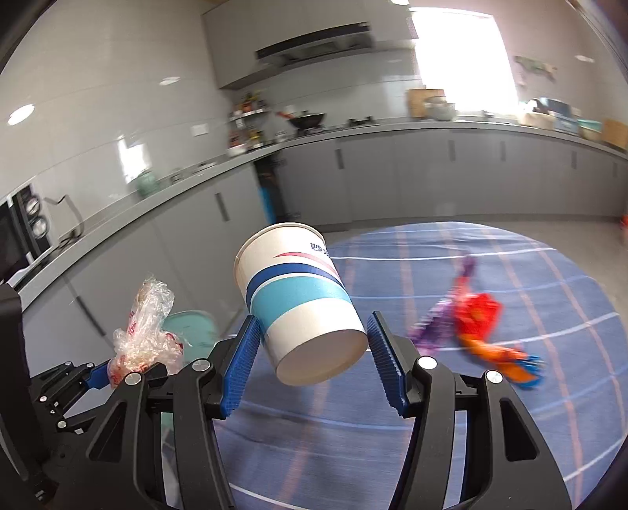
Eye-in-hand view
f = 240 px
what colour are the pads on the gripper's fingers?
blue
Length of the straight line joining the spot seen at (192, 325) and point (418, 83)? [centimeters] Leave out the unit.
229.9
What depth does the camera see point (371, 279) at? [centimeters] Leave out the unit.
35.9
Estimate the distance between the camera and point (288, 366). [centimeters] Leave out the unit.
10.7
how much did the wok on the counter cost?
can't tell from the photo
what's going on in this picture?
a black gripper is holding a paper cup over a table with a blue checked cloth, in a kitchen with grey cabinets and a bright window.
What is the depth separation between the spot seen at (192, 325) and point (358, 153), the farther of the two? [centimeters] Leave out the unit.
113.4
